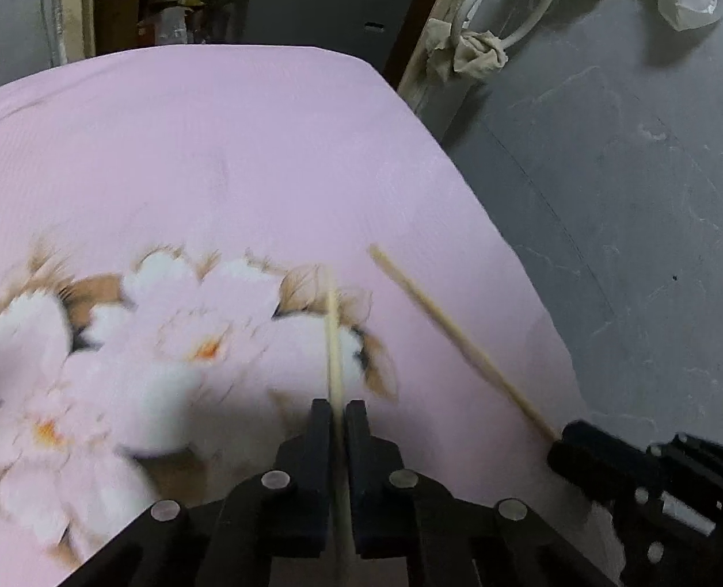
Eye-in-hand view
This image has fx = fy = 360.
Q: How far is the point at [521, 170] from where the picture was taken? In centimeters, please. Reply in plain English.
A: In camera coordinates, the point at [521, 170] has a depth of 66 cm.
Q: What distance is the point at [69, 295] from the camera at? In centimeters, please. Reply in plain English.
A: The camera sees the point at [69, 295] at a depth of 10 cm.
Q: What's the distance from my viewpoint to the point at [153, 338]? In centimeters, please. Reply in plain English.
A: The distance between the lens and the point at [153, 338] is 11 cm.
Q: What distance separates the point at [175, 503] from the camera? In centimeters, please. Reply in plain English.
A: Measured from the camera, the point at [175, 503] is 6 cm away.
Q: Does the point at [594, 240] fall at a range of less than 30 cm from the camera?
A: no
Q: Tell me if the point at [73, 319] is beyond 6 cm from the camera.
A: yes
